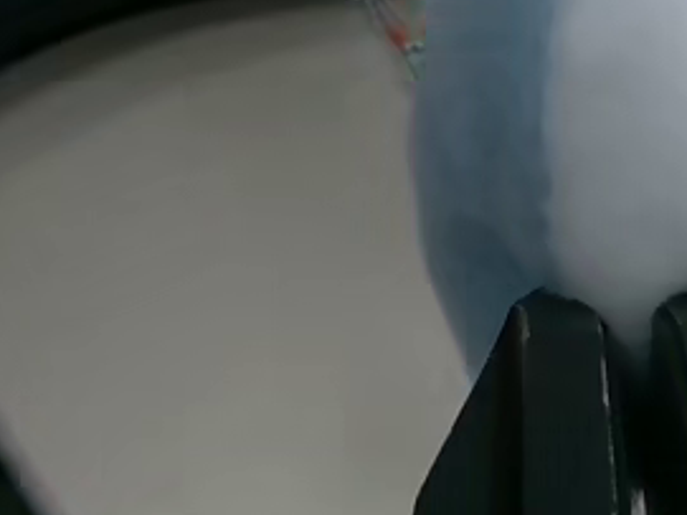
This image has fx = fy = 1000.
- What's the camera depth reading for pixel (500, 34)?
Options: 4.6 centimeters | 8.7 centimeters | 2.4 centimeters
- 8.7 centimeters
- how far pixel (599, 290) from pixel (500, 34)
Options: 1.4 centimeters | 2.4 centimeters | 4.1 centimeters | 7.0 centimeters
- 2.4 centimeters
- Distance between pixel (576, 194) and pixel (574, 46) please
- 1.2 centimeters
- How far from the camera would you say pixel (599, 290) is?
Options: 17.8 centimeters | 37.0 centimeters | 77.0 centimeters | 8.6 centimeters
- 8.6 centimeters
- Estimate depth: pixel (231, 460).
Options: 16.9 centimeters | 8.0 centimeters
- 16.9 centimeters
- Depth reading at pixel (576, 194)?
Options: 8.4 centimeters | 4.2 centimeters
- 8.4 centimeters
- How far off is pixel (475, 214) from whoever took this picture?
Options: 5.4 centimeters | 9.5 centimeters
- 9.5 centimeters
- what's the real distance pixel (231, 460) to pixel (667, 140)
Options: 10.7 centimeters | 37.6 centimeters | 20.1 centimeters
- 10.7 centimeters
